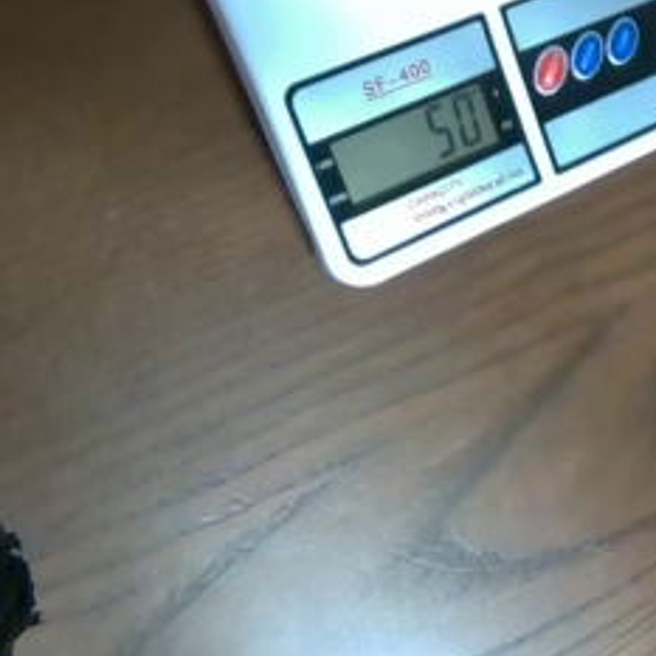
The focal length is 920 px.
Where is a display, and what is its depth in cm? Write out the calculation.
Position in the image: (434, 133)
Opposite edges: (342, 175), (489, 110)
Apparent span = √((489 − 342)² + (175 − 110)²) = 161 px
Real span ≈ 5.0 cm
Distance = focal length × real span / apparent span = 920 × 5.0 / 161 = 28.6 cm
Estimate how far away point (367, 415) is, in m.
0.281
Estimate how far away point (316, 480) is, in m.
0.274
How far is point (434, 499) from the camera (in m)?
0.288
